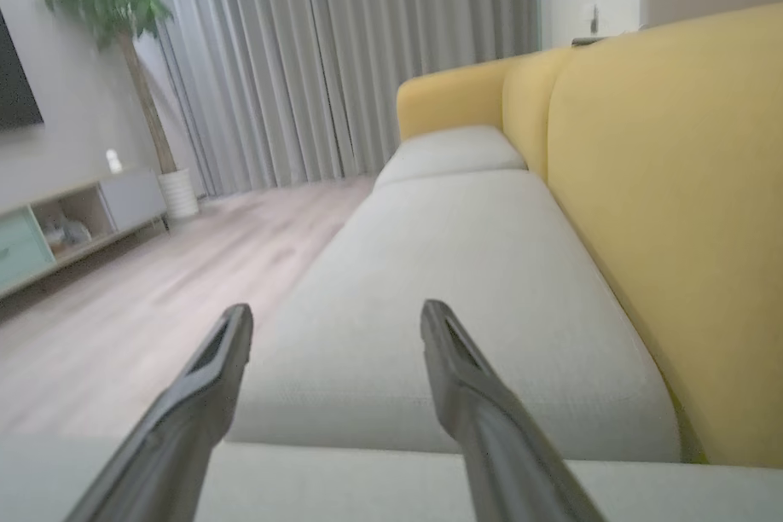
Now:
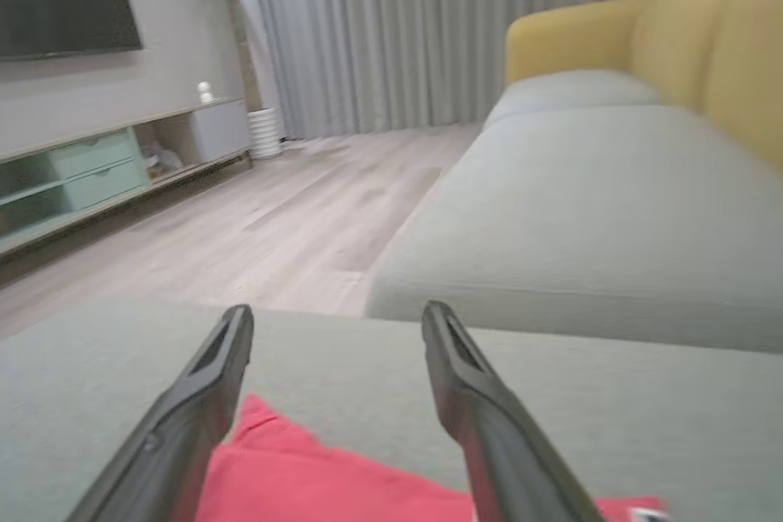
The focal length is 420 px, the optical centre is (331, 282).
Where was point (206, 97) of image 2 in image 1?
[115, 165]
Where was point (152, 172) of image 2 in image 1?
[57, 247]
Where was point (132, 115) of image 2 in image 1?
[34, 191]
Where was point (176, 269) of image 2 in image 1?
[78, 355]
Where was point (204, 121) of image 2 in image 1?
[111, 191]
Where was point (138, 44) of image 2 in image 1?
[38, 119]
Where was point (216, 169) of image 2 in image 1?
[128, 236]
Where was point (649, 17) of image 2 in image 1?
[510, 81]
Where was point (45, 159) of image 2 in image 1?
out of view
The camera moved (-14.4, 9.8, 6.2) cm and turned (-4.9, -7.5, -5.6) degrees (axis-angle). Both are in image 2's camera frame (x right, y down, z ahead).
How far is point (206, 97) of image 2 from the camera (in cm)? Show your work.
Same point in image 1: (115, 165)
Lens distortion: small
Without the rotation = (115, 165) rotated by (4.9, 7.5, 5.6) degrees = (189, 115)
Shift in y = 115 - 97 = 18 px
Pixels from centre = 115 - 282 = -167 px
Depth = (focal length * move down - pixels from centre * move ahead) / shift = (420 * 9.8 - (-167) * 6.2) / 18 = (4116 - (-1035.4)) / 18 = 5151.4 / 18 = 286.2 cm
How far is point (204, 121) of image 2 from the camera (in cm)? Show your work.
Same point in image 1: (111, 191)
Lens distortion: small
Without the rotation = (111, 191) rotated by (4.9, 7.5, 5.6) degrees = (184, 141)
Shift in x = 184 - 204 = -20 px
Pixels from centre = 184 - 331 = -147 px
Depth = (focal length * move right - pixels from centre * move ahead) / shift = (420 * (-14.4) - (-147) * 6.2) / (-20) = (-6048 - (-911.4)) / (-20) = -5136.6 / (-20) = 256.8 cm
